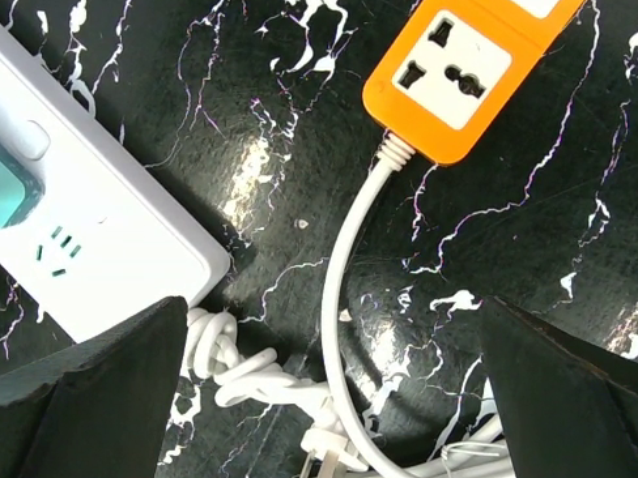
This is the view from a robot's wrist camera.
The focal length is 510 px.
**Question:** Are the camera and the orange power strip seen at (502,28) separated by more than 14 inches? Reply YES or NO.
**Answer:** NO

**Question:** Depth reading at the surface at (621,86), in inches?
**Answer:** 8.2 inches

**Question:** Between the surface at (76,13) and the surface at (522,97), what's the distance, in inches?
**Answer:** 8.5 inches

**Question:** What distance is the surface at (59,85) from the camera at, in inches?
**Answer:** 9.9 inches

**Question:** What's the range from the camera to the surface at (528,447), in inches?
**Answer:** 4.3 inches

**Question:** Tell me how far into the scene the surface at (339,0) sits, measured from the camera. Measure in inches.
**Answer:** 9.0 inches

**Question:** The surface at (76,13) or the surface at (522,97), which one's closer?
**Answer:** The surface at (522,97)

**Question:** Along the viewing direction, how far away is the surface at (402,210), in inches?
**Answer:** 9.3 inches

